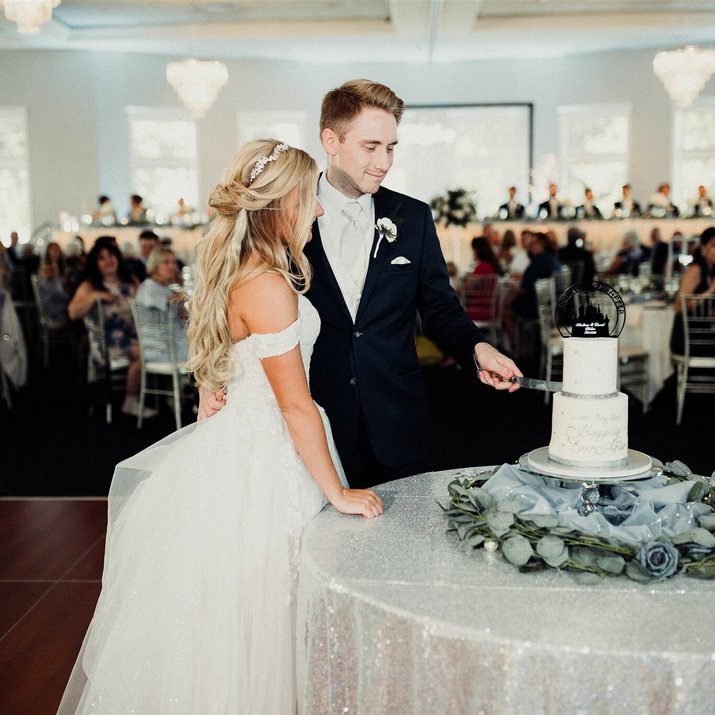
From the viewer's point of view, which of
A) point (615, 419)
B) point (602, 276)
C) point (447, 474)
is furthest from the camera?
point (602, 276)

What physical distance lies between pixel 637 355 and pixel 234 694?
17.2 feet

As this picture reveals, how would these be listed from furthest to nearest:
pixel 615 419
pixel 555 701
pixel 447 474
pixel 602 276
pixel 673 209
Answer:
pixel 673 209, pixel 602 276, pixel 447 474, pixel 615 419, pixel 555 701

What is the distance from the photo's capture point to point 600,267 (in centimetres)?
1185

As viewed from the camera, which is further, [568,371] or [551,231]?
[551,231]

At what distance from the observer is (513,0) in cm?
1150

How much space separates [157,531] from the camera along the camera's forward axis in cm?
182

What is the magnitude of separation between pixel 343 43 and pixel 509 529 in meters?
12.9

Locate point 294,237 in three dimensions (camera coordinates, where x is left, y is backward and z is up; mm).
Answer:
(136, -1808, 259)

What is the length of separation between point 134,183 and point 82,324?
8.54m

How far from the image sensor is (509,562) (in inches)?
54.6

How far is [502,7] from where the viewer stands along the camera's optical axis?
1193cm

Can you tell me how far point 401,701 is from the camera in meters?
1.27

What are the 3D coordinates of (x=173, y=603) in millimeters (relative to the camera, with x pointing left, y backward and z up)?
(377, -1720, -503)

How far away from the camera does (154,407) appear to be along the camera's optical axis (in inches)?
262

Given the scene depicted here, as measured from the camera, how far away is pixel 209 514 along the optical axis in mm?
1762

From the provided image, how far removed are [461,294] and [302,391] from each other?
23.1 ft

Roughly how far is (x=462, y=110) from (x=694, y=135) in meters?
4.09

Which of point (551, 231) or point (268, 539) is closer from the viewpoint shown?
point (268, 539)

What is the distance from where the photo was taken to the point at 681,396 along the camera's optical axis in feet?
19.4

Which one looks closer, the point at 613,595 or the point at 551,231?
the point at 613,595

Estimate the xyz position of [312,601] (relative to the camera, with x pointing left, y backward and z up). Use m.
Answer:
(0.07, -1.39, -0.41)

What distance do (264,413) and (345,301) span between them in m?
0.47
